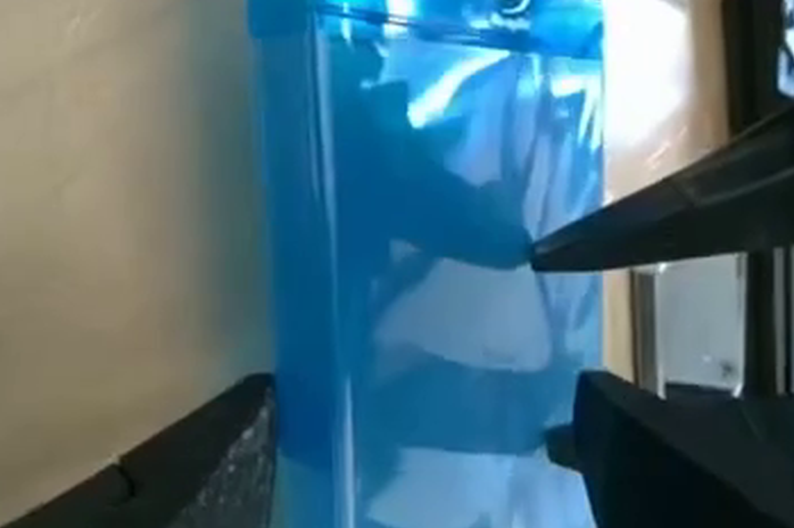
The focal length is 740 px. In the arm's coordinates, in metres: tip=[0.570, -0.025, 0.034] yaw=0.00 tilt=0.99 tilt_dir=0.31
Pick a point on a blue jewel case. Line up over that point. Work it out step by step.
Blue jewel case: pixel (415, 315)
Spot straight below the gripper: (371, 396)
Gap right in the image ≈ 0.013 m
Gap up in the image ≈ 0.011 m
Image right, in the arm's axes = (cos(yaw), sin(yaw)) = (cos(0.00), sin(0.00)) = (1.000, 0.000)
Image up, in the arm's axes = (-sin(yaw), cos(yaw)) = (0.000, 1.000)
Move = gap right × image right + gap up × image up = 0.013 × (1.000, 0.000) + 0.011 × (0.000, 1.000) = (0.013, 0.011) m
Goal = tip + move = (0.570, -0.025) + (0.013, 0.011) = (0.583, -0.014) m
Distance to move = √(0.013² + 0.011²) = 0.017 m
Lined up to begin with (within 0.02 m)? 0.017 < 0.02, so yes
